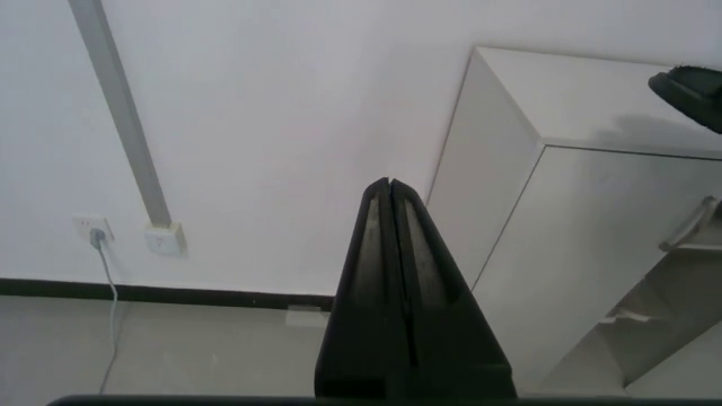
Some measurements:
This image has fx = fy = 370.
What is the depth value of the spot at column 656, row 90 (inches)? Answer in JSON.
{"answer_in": 15.6}
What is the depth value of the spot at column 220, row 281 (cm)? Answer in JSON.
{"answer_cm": 108.1}
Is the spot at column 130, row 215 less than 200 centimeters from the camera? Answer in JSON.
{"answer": true}
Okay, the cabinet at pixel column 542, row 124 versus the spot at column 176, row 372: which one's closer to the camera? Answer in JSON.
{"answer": "cabinet at pixel column 542, row 124"}
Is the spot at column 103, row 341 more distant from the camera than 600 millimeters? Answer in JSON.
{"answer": true}
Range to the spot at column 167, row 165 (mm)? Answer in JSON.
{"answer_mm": 810}
